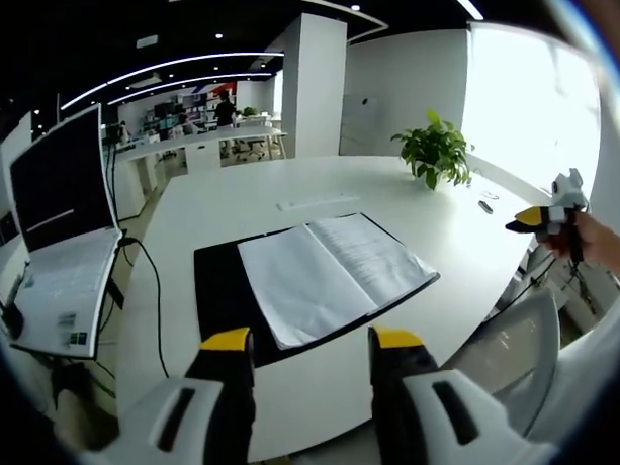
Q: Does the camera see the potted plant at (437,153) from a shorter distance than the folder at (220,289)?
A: no
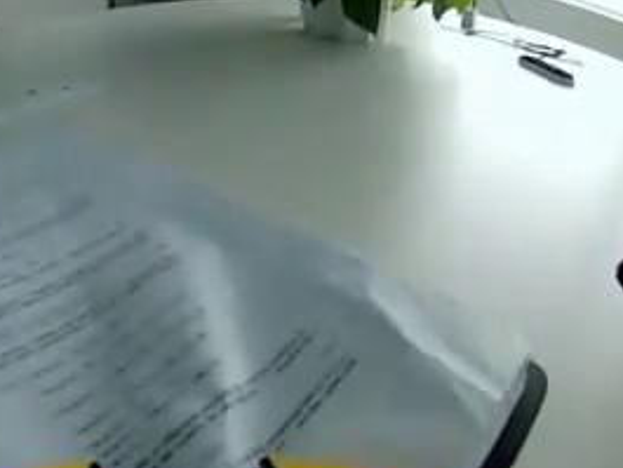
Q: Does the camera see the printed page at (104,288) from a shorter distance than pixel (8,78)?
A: yes
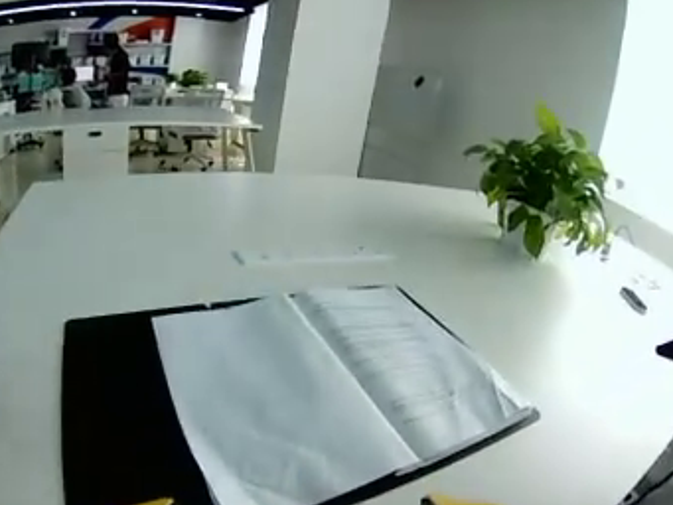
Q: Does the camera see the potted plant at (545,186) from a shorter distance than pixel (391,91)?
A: yes
